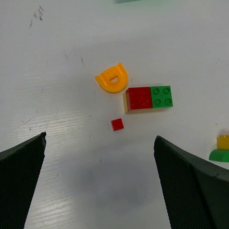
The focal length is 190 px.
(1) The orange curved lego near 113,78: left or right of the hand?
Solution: right
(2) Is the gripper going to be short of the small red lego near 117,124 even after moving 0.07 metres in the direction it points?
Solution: yes
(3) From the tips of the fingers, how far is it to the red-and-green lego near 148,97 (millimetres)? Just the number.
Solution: 144
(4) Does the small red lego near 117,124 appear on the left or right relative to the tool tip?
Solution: right
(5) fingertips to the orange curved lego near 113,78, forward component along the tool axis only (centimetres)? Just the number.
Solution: 15.7
